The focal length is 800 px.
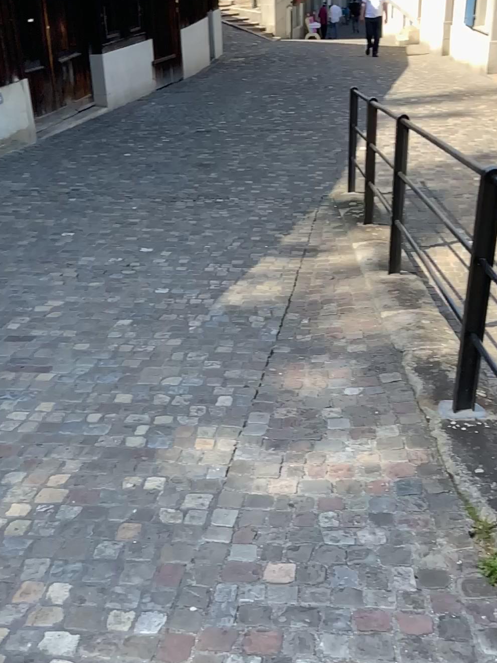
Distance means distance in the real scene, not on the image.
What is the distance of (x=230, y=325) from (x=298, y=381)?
86 cm

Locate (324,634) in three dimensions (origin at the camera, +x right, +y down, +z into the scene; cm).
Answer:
(20, 81, 210)

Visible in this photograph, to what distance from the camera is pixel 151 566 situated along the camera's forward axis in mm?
2411

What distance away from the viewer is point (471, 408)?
3244 mm

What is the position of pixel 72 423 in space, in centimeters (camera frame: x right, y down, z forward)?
(-74, 39, 335)

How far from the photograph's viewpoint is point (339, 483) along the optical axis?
112 inches

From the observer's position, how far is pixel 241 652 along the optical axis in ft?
6.71

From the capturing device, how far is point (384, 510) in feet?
8.72

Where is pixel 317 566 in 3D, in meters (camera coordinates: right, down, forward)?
(0.21, 0.71, 2.38)

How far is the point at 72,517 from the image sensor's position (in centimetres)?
267

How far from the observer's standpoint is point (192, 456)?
3059 mm

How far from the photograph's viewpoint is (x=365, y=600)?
223cm

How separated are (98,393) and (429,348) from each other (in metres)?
1.62

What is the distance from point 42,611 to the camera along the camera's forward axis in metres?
2.22
